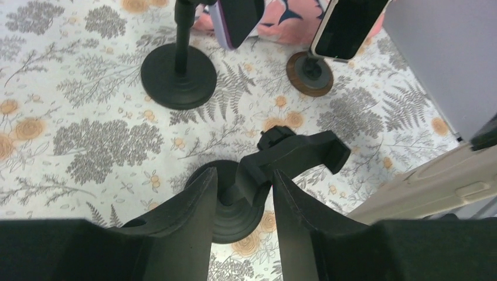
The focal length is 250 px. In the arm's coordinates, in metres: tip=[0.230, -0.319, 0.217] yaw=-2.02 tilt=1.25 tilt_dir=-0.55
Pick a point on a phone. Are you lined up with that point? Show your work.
Phone: at (351, 17)
Going straight down, the gripper lands at: (246, 174)
Error right in the image ≈ 0.172 m
Error up in the image ≈ 0.255 m
Image right, in the arm's axes = (cos(yaw), sin(yaw)) = (cos(-2.02), sin(-2.02)) = (-0.434, -0.901)
Image up, in the arm's axes = (-sin(yaw), cos(yaw)) = (0.901, -0.434)
Move = error right · image right + error up · image up = 0.172 · (-0.434, -0.901) + 0.255 · (0.901, -0.434) = (0.155, -0.266) m
New position = tip + move = (0.230, -0.319) + (0.155, -0.266) = (0.385, -0.585) m
Distance to move = √(0.155² + (-0.266)²) = 0.308 m
Lined up (within 0.02 m)? 0.308 ≥ 0.02, so no
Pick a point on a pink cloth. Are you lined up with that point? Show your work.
Pink cloth: at (290, 21)
Going straight down, the gripper lands at: (246, 174)
Error right in the image ≈ 0.122 m
Error up in the image ≈ 0.314 m
Image right, in the arm's axes = (cos(yaw), sin(yaw)) = (cos(-2.02), sin(-2.02)) = (-0.434, -0.901)
Image up, in the arm's axes = (-sin(yaw), cos(yaw)) = (0.901, -0.434)
Move = error right · image right + error up · image up = 0.122 · (-0.434, -0.901) + 0.314 · (0.901, -0.434) = (0.230, -0.246) m
New position = tip + move = (0.230, -0.319) + (0.230, -0.246) = (0.460, -0.565) m
Distance to move = √(0.230² + (-0.246)²) = 0.337 m
Lined up (within 0.02 m)? 0.337 ≥ 0.02, so no
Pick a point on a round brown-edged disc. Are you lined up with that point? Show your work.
Round brown-edged disc: at (313, 92)
Going straight down, the gripper lands at: (246, 174)
Error right in the image ≈ 0.179 m
Error up in the image ≈ 0.209 m
Image right, in the arm's axes = (cos(yaw), sin(yaw)) = (cos(-2.02), sin(-2.02)) = (-0.434, -0.901)
Image up, in the arm's axes = (-sin(yaw), cos(yaw)) = (0.901, -0.434)
Move = error right · image right + error up · image up = 0.179 · (-0.434, -0.901) + 0.209 · (0.901, -0.434) = (0.111, -0.252) m
New position = tip + move = (0.230, -0.319) + (0.111, -0.252) = (0.341, -0.571) m
Distance to move = √(0.111² + (-0.252)²) = 0.275 m
Lined up (within 0.02 m)? 0.275 ≥ 0.02, so no
